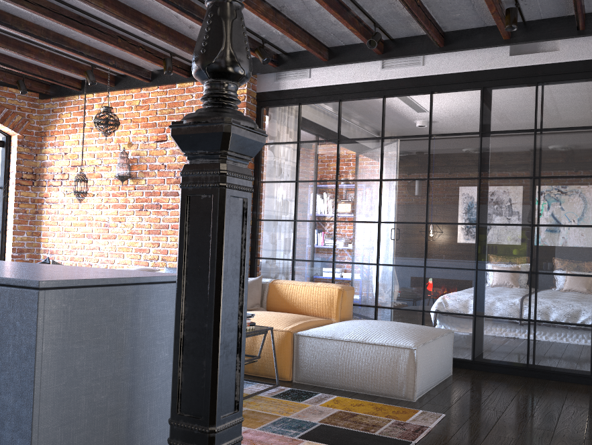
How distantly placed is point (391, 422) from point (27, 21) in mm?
4277

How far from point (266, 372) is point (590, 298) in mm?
2490

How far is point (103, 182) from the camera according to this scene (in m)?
6.62

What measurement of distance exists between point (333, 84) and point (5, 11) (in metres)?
2.81

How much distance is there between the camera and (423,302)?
5050 millimetres

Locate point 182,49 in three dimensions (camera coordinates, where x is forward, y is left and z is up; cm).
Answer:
(519, 99, 150)

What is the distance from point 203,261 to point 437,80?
4020 millimetres

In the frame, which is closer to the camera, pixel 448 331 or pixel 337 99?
pixel 448 331

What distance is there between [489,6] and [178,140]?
3.16m

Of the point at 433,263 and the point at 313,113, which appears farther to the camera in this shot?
the point at 313,113

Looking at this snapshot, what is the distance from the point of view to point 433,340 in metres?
4.12

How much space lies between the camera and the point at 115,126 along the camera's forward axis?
6.29 meters

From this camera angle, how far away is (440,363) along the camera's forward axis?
418cm

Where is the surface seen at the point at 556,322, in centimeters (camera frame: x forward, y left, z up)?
(456, -201, -77)

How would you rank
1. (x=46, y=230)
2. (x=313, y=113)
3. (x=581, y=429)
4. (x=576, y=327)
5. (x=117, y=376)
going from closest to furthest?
(x=117, y=376) < (x=581, y=429) < (x=576, y=327) < (x=313, y=113) < (x=46, y=230)

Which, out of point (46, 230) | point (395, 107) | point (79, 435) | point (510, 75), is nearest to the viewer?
point (79, 435)

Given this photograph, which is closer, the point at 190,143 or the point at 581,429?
the point at 190,143

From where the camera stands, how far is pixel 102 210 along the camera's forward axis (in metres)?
6.61

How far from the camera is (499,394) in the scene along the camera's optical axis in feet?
13.1

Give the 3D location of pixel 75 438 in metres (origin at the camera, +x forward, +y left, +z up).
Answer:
(1.54, 0.57, -0.56)

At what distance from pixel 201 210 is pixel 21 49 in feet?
15.8

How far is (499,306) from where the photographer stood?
477cm

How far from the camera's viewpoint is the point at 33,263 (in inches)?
89.6
